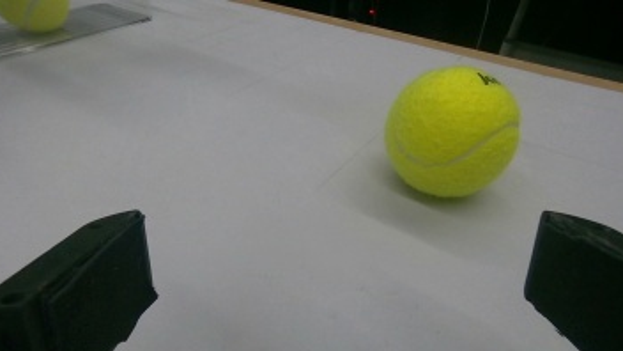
(1) Tell me if the fuzzy yellow-green tennis ball at pixel <453, 119> is wider than 6 in.
Solution: No.
(2) Let me know the depth of the fuzzy yellow-green tennis ball at pixel <453, 119>. A rough figure will do. Tell me briefly.
Solution: About 7 in.
